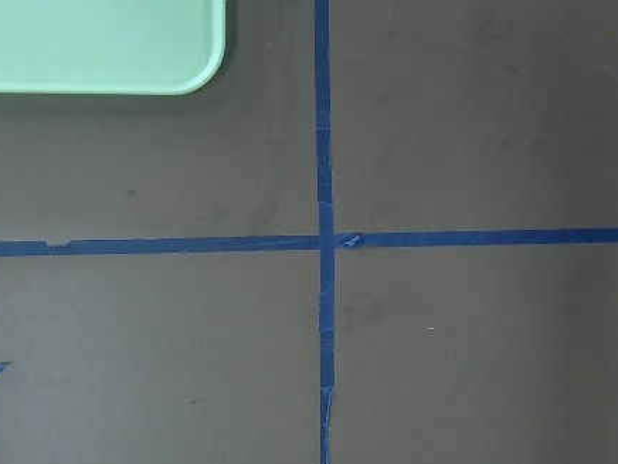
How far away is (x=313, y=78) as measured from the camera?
0.448 m

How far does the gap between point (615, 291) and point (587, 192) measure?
7.3 cm

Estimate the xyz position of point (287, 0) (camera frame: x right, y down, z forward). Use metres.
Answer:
(-0.015, -0.152, 0.445)

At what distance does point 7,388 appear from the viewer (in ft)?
1.426

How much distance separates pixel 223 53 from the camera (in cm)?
43.9

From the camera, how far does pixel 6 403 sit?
43.5 cm

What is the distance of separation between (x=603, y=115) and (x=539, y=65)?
5.6 cm

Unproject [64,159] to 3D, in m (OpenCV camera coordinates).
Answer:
(-0.163, -0.048, 0.435)

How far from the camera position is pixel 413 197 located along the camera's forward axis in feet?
1.494

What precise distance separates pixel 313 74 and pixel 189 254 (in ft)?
0.482

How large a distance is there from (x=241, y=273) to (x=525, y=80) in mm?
232

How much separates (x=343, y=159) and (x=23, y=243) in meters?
0.223

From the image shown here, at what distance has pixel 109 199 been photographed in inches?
17.25

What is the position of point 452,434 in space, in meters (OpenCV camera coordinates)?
(0.101, 0.143, 0.462)

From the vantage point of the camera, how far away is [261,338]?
0.449m

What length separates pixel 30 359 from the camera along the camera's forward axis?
43.6 cm

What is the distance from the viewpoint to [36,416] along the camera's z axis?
43.7 centimetres

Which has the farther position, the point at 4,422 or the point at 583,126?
the point at 583,126

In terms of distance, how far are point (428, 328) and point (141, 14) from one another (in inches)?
11.25
